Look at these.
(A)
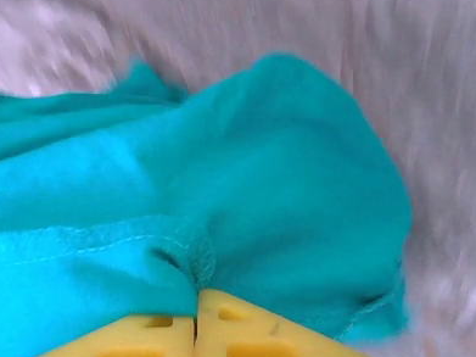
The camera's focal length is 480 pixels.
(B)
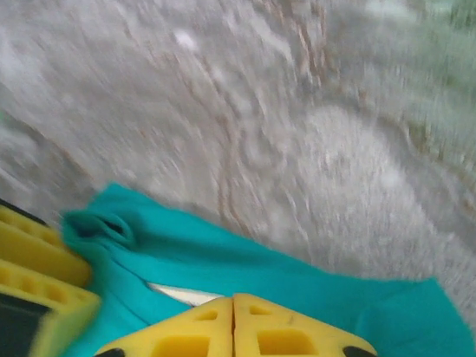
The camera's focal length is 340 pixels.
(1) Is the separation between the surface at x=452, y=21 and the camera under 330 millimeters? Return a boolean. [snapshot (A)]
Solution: True
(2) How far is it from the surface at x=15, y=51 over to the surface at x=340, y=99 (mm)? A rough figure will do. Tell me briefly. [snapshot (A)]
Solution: Looks like 290 millimeters.
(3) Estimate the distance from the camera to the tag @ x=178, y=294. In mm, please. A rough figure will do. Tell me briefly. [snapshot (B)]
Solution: About 161 millimeters from the camera.
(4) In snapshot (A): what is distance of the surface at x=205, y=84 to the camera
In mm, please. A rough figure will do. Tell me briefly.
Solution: The depth is 279 millimeters.
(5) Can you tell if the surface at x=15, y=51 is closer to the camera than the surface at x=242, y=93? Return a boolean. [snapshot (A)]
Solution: False
